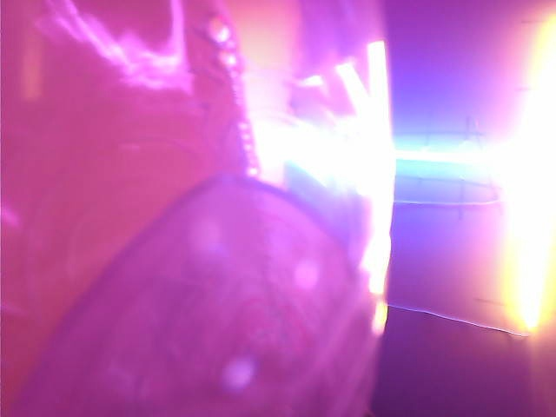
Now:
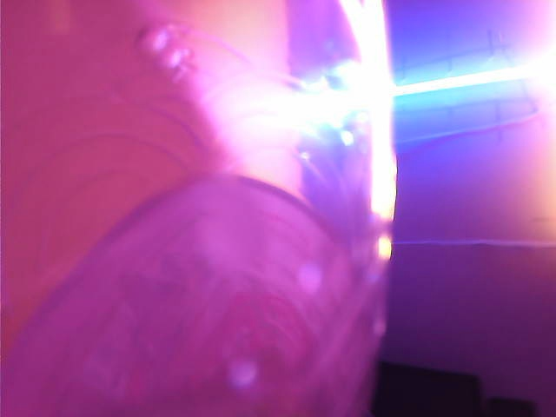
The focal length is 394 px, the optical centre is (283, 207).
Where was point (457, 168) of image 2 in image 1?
[416, 236]
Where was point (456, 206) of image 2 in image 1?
[409, 272]
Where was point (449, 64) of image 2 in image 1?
[426, 139]
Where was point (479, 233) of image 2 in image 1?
[426, 302]
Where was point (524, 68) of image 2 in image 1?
[492, 158]
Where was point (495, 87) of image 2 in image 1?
[463, 169]
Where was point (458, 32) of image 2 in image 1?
[439, 112]
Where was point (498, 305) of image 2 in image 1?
[432, 376]
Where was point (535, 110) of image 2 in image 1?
[496, 198]
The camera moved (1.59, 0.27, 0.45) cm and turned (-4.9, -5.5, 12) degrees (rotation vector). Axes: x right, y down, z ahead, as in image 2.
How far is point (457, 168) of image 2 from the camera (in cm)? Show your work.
Match in image 1: (416, 236)
Lens distortion: small
With the camera's turn undone = (416, 236) rotated by (4.9, 5.5, -12) degrees = (459, 170)
Disparity in x = 459 - 457 = 2 px, too small to triangulate
Depth: about 154.1 cm
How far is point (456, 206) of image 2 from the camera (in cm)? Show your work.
Match in image 1: (409, 272)
Lens distortion: small
With the camera's turn undone = (409, 272) rotated by (4.9, 5.5, -12) degrees = (458, 207)
Disparity in x = 458 - 456 = 2 px, too small to triangulate
Depth: about 155.4 cm
